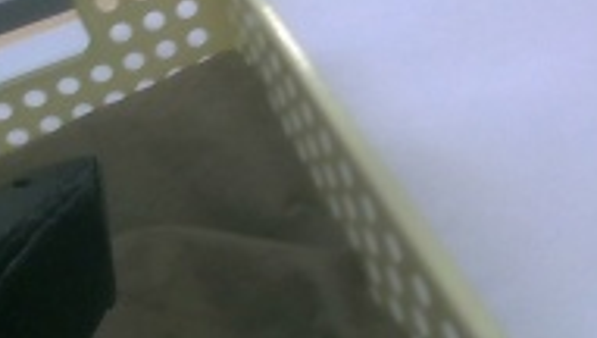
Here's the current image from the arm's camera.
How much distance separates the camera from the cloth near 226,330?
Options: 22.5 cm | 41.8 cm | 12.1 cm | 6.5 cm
22.5 cm
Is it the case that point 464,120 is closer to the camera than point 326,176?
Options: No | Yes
No
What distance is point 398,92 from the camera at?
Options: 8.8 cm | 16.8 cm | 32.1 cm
32.1 cm
